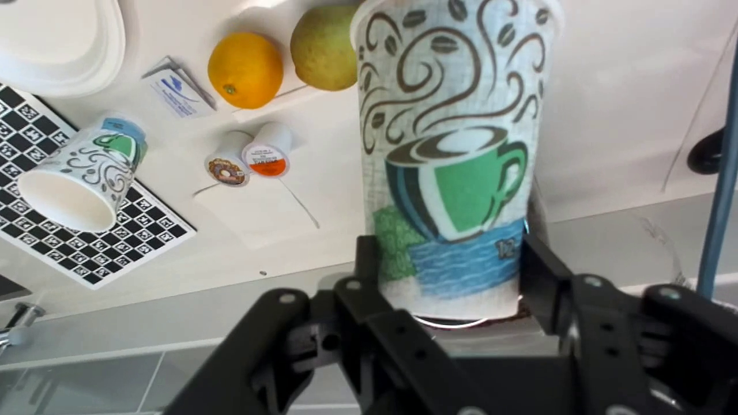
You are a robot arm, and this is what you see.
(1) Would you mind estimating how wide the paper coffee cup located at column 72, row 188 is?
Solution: 0.082 m
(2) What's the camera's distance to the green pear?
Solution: 0.339 m
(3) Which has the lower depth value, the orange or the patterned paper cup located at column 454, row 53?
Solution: the patterned paper cup
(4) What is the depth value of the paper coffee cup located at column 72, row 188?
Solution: 0.427 m
